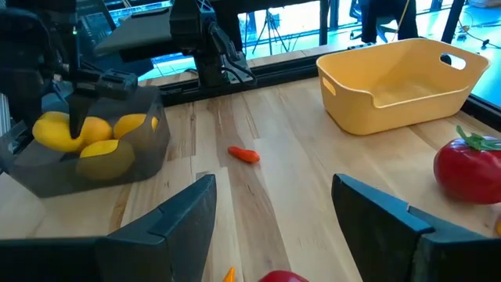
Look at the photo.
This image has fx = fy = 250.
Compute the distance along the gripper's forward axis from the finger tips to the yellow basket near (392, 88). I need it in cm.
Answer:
35.9
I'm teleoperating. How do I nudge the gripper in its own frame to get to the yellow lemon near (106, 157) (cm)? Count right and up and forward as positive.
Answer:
(-19.4, -7.1, 18.8)
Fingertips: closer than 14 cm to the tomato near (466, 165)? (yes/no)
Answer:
No.
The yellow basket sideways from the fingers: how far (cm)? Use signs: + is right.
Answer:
23.3
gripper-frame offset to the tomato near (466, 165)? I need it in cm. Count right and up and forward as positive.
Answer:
(18.4, -4.6, 11.3)
